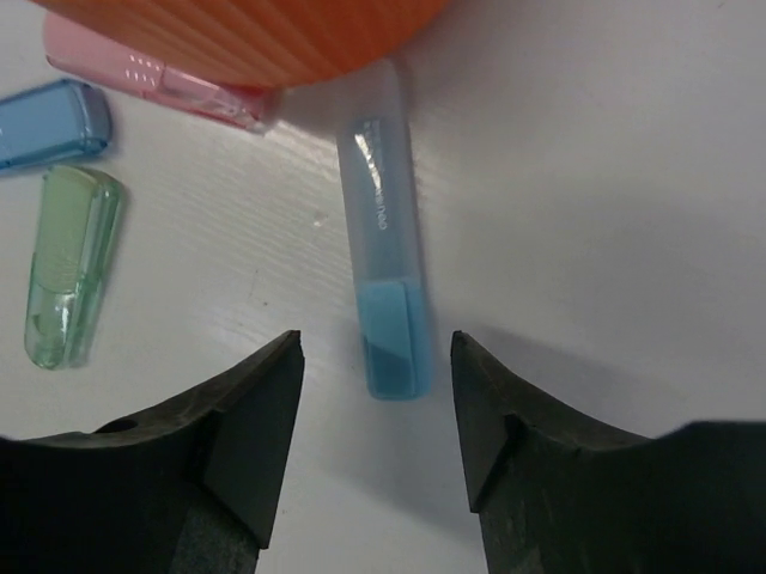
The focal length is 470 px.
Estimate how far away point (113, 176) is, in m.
0.183
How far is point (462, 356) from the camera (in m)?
0.120
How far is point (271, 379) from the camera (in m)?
0.109
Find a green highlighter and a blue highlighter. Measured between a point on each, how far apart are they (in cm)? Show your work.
Green highlighter: pixel (80, 197), depth ≈ 17.4 cm
Blue highlighter: pixel (374, 134), depth ≈ 15.7 cm
Difference in the image plane ≈ 11.2 cm
Depth difference = 17.4 − 15.7 = 1.7 cm
Straight-line distance = √(difference in the image plane² + depth difference²) = √(11.2² + 1.7²) = 11.3 cm
